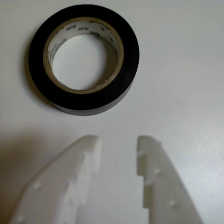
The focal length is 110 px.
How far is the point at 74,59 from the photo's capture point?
0.171 m

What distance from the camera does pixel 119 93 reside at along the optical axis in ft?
0.474

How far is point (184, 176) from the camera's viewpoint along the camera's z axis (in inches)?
5.73

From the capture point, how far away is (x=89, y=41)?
17.5 centimetres

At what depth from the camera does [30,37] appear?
0.176 metres

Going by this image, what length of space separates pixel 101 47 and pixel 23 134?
6.43 inches

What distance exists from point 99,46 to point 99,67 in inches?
1.38

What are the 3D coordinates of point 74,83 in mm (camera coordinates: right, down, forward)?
(-52, -40, 165)

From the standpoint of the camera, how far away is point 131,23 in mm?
173

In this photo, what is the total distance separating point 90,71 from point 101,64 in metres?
0.019

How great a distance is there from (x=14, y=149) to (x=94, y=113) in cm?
11.5

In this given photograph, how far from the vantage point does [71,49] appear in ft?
0.569

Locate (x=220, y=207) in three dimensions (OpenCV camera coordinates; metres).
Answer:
(0.141, 0.124, 0.138)

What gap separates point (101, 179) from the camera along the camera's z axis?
0.150 m

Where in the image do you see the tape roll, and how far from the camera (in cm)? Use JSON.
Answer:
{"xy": [89, 102], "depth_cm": 14.4}
